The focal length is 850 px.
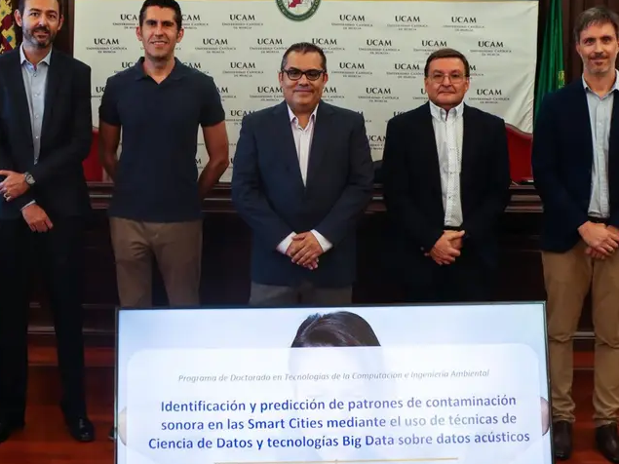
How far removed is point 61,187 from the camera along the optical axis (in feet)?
9.21

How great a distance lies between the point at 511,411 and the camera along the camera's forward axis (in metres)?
1.20

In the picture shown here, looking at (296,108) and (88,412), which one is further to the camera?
(88,412)

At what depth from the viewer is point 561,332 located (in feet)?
9.31

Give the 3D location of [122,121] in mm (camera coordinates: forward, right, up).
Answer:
(2792, -620, 367)

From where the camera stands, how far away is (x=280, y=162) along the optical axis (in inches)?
103

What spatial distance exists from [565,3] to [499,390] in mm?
4614

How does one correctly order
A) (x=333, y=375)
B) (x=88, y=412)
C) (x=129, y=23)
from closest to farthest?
1. (x=333, y=375)
2. (x=88, y=412)
3. (x=129, y=23)

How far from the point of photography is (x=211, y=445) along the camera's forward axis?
1177mm

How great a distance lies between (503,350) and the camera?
3.96 ft

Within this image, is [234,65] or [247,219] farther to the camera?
[234,65]

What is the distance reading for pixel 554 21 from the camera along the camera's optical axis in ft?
16.8

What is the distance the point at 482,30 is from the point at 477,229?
2710mm

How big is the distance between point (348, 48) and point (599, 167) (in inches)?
103

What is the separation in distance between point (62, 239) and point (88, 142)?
336 mm

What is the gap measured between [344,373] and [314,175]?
4.83ft

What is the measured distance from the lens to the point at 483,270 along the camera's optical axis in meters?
2.80

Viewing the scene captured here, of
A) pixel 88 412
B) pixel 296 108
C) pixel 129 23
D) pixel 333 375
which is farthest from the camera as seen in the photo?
pixel 129 23

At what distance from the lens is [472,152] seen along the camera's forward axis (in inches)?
108

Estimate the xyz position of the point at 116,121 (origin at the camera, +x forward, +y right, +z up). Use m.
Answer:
(2.85, -0.65, 0.37)

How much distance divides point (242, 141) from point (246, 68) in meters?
2.51

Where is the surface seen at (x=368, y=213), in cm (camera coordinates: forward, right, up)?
(361, 25, 8)

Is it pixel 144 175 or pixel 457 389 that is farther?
pixel 144 175
